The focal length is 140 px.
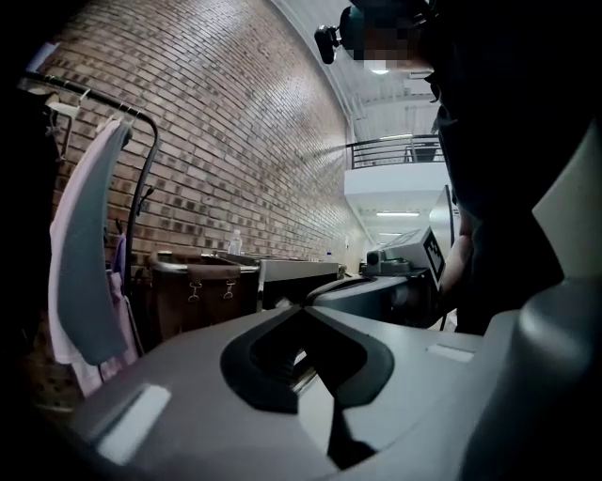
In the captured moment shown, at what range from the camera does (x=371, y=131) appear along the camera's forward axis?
11.532 feet

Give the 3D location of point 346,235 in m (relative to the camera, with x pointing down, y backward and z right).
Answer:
(-0.077, -3.214, 1.063)

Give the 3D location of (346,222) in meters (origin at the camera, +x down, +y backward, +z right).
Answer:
(-0.379, -3.161, 1.048)

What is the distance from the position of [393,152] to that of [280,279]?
3746 mm

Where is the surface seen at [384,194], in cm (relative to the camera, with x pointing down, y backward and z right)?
(-91.2, -264.2, 173.2)

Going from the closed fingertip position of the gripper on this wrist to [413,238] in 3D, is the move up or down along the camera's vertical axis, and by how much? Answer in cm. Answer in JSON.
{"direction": "up", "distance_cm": 5.4}

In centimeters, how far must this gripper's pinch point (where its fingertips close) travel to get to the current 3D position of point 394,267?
11.7

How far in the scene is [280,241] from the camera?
126.8cm

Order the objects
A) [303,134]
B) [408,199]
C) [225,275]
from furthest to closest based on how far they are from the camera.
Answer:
1. [408,199]
2. [303,134]
3. [225,275]

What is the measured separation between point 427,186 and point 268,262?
10.303 ft

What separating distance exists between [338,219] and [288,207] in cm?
156.5

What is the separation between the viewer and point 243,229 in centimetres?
92.7

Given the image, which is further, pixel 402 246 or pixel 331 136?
pixel 331 136

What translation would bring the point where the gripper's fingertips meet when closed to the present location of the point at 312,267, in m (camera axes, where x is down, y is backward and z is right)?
(0.101, -0.640, 0.056)

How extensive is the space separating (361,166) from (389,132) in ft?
7.272

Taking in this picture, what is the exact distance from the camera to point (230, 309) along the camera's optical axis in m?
0.404

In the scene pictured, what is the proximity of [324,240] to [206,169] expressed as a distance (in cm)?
177.0

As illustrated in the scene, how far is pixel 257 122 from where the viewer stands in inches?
36.76

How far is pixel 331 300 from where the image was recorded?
0.116 meters

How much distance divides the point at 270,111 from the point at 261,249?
1.260 meters

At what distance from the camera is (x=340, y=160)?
2.714 meters

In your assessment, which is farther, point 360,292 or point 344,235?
point 344,235

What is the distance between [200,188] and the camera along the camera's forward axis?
26.17 inches

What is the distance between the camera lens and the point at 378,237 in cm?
513.2

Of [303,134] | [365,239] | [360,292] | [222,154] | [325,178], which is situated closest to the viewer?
[360,292]

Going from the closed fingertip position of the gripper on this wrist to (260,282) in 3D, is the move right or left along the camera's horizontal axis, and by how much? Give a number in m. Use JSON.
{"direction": "left", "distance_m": 0.149}
